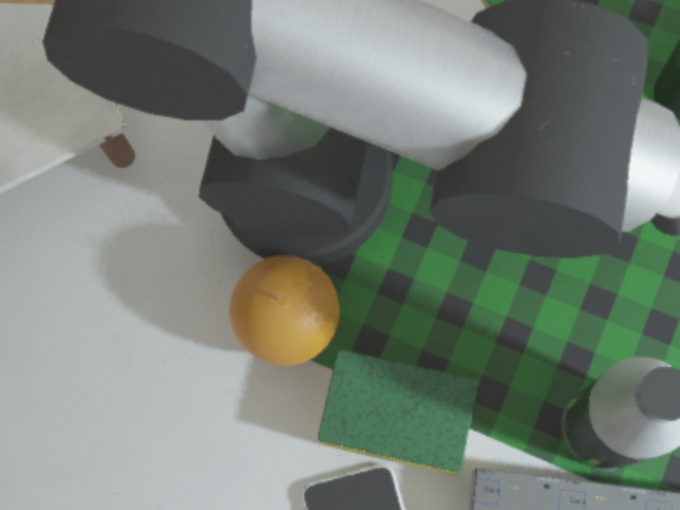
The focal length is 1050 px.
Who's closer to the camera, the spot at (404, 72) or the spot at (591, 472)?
Going with the spot at (404, 72).
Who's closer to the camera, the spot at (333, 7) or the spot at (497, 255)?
Going with the spot at (333, 7).
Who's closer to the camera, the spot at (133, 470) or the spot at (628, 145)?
Going with the spot at (628, 145).
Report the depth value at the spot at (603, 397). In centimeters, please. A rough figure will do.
Its depth is about 63 cm.
